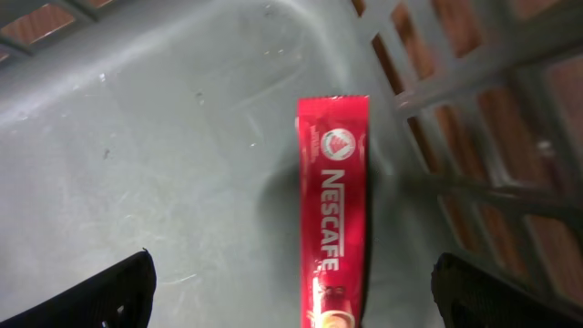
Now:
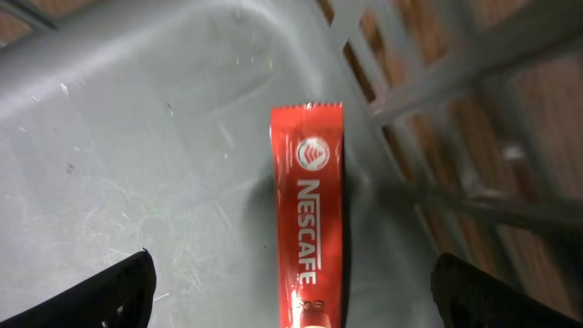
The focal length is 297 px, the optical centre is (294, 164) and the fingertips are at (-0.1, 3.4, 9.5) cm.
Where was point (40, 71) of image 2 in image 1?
[81, 61]
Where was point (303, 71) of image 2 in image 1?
[330, 63]
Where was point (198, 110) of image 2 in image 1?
[226, 100]
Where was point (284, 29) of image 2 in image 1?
[313, 22]
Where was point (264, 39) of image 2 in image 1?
[293, 32]
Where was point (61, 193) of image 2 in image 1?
[98, 176]
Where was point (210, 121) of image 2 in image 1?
[238, 111]
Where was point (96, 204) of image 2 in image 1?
[129, 188]
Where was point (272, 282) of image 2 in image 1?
[293, 269]
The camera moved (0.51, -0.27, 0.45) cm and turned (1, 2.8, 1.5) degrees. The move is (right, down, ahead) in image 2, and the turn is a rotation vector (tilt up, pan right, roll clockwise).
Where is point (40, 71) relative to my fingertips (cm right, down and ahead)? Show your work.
In image 1: (81, 61)
Lens distortion: small
Without the rotation = (81, 61) rotated by (-1, -2.8, -1.5) degrees = (57, 69)
Shift in x = 57 - 40 = 17 px
Pixels from centre = 57 - 294 = -237 px
Depth = (focal length × move right - pixels from centre × move ahead) / shift = (297 × 0.51 - (-237) × 0.45) / 17 = (151.47 - (-106.65)) / 17 = 258.12 / 17 = 15.2 cm
Right of the camera ≈ -13.2 cm
Down from the camera ≈ -4.8 cm
Offset = (right, down, depth) - fingertips = (-13.2, -4.8, 15.2) - (-0.1, 3.4, 9.5) = (-13.1, -8.2, 5.7) cm
Would closing now pinch that exact spot? no
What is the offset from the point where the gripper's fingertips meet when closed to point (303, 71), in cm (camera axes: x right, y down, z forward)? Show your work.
In image 1: (330, 63)
Lens distortion: small, but there's too little parallax to triangulate reliably
Depth ≈ 15.6 cm
Right of the camera = (x - centre x) × depth / focal length = (303 - 294) × 15.6 / 297 = 0.5 cm
Down from the camera = (y - centre y) × depth / focal length = (71 - 164) × 15.6 / 297 = -4.9 cm
Offset = (right, down, depth) - fingertips = (0.5, -4.9, 15.6) - (-0.1, 3.4, 9.5) = (0.6, -8.3, 6.1) cm
Would closing now pinch that exact spot? no
